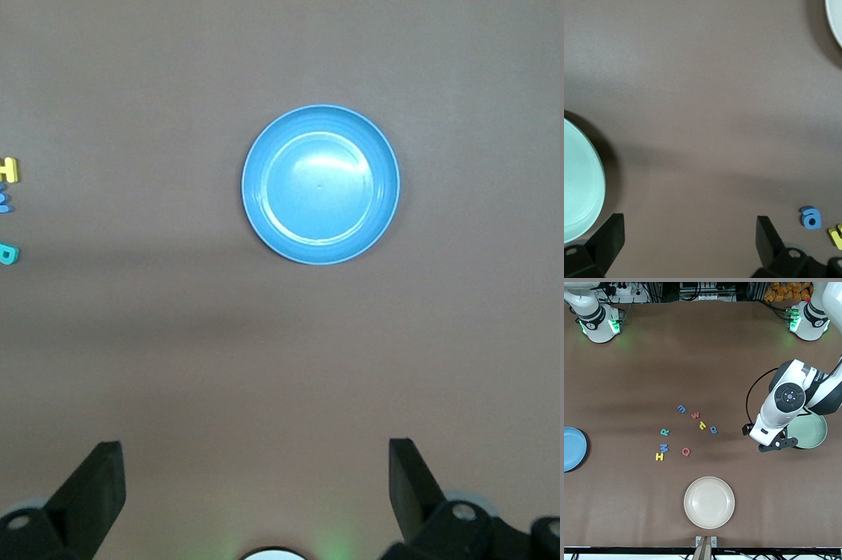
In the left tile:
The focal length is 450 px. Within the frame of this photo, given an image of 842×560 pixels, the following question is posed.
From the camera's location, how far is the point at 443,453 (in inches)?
26.11

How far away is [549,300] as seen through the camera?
0.614 meters

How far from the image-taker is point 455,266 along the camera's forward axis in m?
0.606

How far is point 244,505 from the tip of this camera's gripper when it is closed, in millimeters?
597

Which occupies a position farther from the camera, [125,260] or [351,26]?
[125,260]

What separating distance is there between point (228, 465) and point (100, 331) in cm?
27.4

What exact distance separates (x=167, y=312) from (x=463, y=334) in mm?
414

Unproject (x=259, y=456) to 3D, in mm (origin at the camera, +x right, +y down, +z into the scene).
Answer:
(-30, 263, 669)

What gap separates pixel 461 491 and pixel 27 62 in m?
0.844

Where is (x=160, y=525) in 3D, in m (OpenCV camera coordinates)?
(-0.185, 0.381, 0.695)

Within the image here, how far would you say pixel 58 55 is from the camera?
0.561 meters

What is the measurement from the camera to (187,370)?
64.3 centimetres

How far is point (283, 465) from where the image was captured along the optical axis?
2.202 feet

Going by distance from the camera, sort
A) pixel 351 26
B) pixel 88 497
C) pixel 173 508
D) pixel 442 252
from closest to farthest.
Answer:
pixel 88 497 < pixel 351 26 < pixel 442 252 < pixel 173 508

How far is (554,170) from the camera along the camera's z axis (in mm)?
579

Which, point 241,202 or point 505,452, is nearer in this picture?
point 241,202

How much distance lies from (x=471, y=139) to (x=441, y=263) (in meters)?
0.163

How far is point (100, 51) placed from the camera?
22.02 inches

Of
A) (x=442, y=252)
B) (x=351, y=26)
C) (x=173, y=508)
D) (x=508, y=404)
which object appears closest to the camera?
(x=351, y=26)

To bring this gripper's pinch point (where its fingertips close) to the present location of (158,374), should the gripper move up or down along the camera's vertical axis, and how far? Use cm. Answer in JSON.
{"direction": "down", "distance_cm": 7.5}

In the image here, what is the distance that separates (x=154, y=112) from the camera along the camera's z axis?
0.573 metres

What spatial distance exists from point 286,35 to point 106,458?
0.550 metres

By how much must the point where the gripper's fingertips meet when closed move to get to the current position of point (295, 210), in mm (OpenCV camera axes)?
(29, -151, 424)

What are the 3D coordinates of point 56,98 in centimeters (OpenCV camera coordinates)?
(-28.2, -22.9, 57.1)

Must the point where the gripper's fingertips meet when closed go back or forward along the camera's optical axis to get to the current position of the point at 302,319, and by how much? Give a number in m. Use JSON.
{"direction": "forward", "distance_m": 0.461}

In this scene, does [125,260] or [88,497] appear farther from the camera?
[125,260]

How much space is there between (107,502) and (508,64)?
2.076ft
